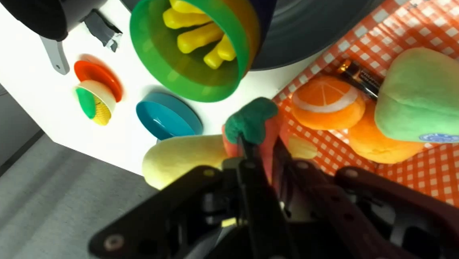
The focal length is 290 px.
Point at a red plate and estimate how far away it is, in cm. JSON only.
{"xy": [100, 73], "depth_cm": 48.5}
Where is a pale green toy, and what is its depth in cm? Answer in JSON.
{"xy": [419, 94], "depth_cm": 17.8}
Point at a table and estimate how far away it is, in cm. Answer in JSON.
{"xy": [128, 102], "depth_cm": 52.0}
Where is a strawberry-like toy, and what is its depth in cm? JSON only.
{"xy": [272, 128], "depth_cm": 16.1}
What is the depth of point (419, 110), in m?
0.180
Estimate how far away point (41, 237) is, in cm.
130.8
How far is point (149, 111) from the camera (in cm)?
48.6
